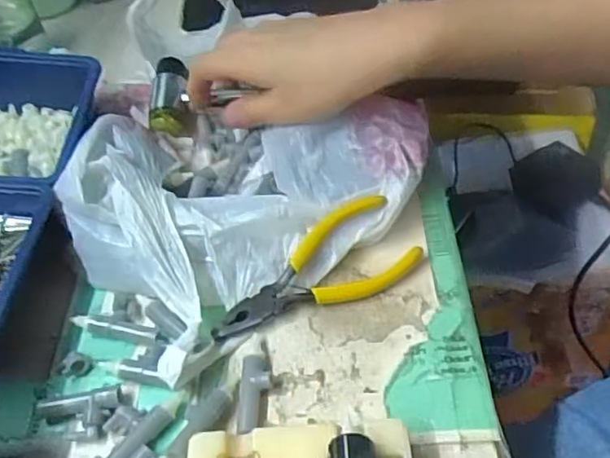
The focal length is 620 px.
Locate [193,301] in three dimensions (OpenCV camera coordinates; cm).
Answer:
(-5.5, 3.6, 30.6)

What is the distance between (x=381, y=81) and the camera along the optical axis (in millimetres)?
327

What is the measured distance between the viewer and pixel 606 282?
634mm

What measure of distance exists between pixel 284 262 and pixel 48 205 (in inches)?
5.31

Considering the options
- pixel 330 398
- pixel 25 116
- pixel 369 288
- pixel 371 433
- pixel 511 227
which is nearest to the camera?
pixel 371 433

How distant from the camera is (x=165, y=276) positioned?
31.0cm

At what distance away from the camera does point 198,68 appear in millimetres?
372

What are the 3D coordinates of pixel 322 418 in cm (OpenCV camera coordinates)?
(0.8, 8.5, 27.9)

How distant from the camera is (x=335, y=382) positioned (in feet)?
0.95

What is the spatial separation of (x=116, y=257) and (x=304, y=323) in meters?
0.10

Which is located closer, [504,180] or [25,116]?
[25,116]

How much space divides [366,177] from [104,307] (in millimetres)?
158

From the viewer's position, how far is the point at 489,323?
69.7cm

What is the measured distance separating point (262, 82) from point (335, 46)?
0.05 m

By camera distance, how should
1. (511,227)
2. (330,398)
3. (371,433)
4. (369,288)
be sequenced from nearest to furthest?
(371,433) < (330,398) < (369,288) < (511,227)

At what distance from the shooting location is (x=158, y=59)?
1.428 ft

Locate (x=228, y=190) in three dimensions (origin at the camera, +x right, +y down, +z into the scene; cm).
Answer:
(-4.6, -2.3, 37.5)

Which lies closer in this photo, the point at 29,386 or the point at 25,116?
the point at 29,386

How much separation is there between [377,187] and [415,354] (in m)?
0.09

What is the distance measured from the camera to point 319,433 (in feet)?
0.83

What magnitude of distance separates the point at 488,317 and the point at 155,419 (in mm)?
493

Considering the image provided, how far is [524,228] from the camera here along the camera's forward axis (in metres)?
0.71

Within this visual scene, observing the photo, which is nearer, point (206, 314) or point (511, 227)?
point (206, 314)
